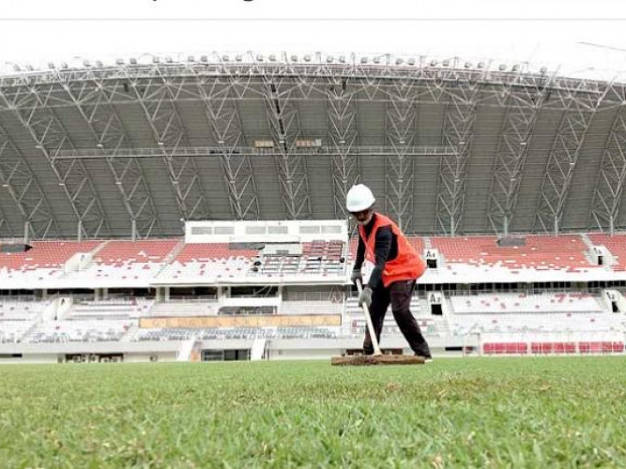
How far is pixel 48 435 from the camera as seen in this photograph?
9.20ft

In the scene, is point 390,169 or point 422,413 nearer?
point 422,413

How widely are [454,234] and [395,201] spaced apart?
18.7 ft

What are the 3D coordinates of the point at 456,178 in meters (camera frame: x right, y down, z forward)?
(8.69, -3.38, 44.66)

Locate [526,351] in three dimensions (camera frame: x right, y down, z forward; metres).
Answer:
(10.28, 5.64, 35.59)

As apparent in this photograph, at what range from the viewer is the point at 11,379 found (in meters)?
9.69

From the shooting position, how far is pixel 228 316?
43.5 meters

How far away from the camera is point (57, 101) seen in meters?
42.2

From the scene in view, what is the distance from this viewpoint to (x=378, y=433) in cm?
260

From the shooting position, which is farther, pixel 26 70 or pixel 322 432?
pixel 26 70

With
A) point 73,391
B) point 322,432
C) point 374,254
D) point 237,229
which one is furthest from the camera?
point 237,229

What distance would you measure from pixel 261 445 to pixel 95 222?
168 feet

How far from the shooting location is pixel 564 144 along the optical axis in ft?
142

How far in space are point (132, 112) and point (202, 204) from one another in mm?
8710

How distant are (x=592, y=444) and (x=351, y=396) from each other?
2.26 m

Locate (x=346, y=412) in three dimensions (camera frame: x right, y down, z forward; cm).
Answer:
(15, 79, 329)

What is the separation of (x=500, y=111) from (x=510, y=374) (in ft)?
120

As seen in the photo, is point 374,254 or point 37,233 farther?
point 37,233

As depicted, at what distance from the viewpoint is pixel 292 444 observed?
2.44m

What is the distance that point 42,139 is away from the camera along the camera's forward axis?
43.0 m

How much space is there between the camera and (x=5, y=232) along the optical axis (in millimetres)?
52529

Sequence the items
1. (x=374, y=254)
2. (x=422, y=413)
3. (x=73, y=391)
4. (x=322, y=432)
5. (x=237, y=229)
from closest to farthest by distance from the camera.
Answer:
(x=322, y=432)
(x=422, y=413)
(x=73, y=391)
(x=374, y=254)
(x=237, y=229)

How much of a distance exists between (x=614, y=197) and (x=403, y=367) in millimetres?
40995
